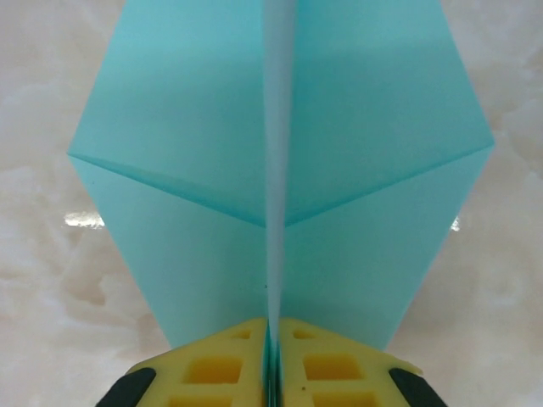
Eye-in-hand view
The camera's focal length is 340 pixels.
viewer distance to the paper plane seen at (204, 170) ... 3.7 inches.
closer: the surface at (349, 387) or the surface at (415, 231) ... The surface at (349, 387).
estimated 3D distance, the surface at (100, 134) to the paper plane seen at (204, 170) ... 1.3 inches.
the surface at (232, 273) camera distance ... 3.7 inches.
distance between the surface at (415, 231) and the surface at (467, 205) ... 1.0 inches.
the surface at (64, 35) depth from viewpoint ... 3.9 inches.
